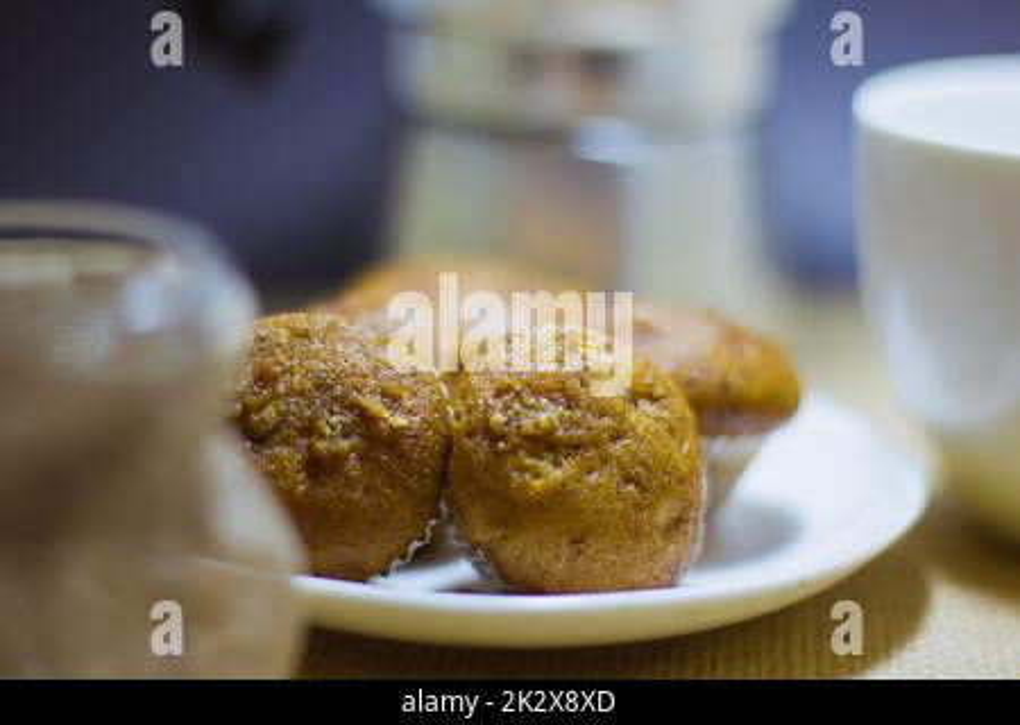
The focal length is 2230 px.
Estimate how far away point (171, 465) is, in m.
0.344
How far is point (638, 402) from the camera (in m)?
0.441
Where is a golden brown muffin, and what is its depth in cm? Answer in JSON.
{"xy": [343, 440], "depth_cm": 42.7}
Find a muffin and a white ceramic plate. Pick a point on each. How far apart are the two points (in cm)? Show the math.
Muffin: at (576, 479), depth ≈ 42.5 cm
White ceramic plate: at (735, 572), depth ≈ 46.8 cm
Difference across the image ≈ 4.1 cm
Depth difference = 46.8 - 42.5 = 4.3 cm
Total distance = √(difference across the image² + depth difference²) = √(4.1² + 4.3²) = 5.9 cm
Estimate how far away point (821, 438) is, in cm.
52.8
